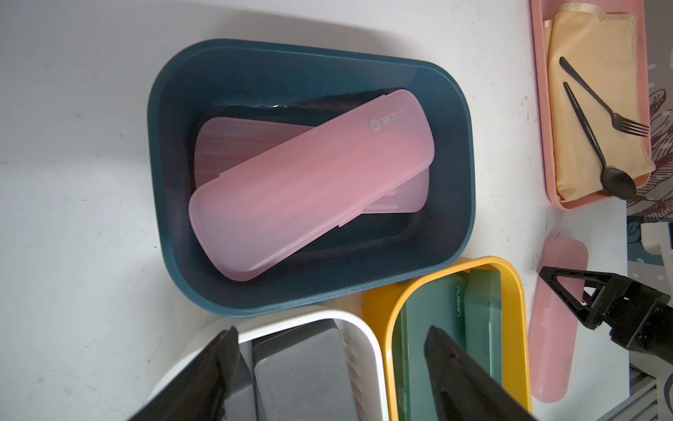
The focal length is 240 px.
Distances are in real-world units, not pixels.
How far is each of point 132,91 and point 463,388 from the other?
0.264m

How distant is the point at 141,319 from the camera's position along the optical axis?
0.623ft

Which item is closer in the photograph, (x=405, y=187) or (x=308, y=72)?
(x=308, y=72)

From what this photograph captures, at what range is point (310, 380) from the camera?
179 millimetres

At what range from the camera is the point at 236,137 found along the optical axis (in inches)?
7.58

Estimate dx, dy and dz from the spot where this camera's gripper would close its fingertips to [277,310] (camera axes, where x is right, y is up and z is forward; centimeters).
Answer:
(-3.7, -1.5, 6.4)

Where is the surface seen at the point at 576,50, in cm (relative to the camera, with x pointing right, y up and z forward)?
(36.5, 21.7, 35.2)

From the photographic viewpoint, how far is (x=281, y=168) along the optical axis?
186 mm

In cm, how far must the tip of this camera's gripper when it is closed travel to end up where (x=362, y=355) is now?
12.9

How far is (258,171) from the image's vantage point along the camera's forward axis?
181 millimetres

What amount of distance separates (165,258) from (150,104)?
0.083m

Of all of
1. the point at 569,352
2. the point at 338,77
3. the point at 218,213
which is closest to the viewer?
the point at 218,213

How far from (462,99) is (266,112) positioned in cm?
17.3

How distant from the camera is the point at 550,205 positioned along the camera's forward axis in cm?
35.4

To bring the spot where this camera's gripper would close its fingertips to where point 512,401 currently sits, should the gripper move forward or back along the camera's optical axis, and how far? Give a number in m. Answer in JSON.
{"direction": "back", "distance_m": 0.034}

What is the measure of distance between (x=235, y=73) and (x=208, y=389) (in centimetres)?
17.4

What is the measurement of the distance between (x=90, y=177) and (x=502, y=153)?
43.9 cm

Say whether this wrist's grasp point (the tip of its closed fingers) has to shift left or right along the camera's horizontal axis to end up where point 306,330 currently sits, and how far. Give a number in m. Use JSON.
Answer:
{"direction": "left", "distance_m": 0.021}

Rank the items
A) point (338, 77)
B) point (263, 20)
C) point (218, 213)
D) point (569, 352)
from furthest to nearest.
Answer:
1. point (569, 352)
2. point (263, 20)
3. point (338, 77)
4. point (218, 213)

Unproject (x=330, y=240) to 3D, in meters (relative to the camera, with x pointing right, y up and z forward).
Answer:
(-0.003, -0.033, 0.238)

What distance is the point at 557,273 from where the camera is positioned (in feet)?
1.079

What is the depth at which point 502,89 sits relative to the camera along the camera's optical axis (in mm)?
317

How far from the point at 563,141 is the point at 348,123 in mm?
347

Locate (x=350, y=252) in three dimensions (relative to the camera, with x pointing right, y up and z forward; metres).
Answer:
(0.019, -0.045, 0.243)

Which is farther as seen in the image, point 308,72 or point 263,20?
point 263,20

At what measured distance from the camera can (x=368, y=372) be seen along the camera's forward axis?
7.83 inches

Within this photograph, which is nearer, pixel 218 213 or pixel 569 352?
pixel 218 213
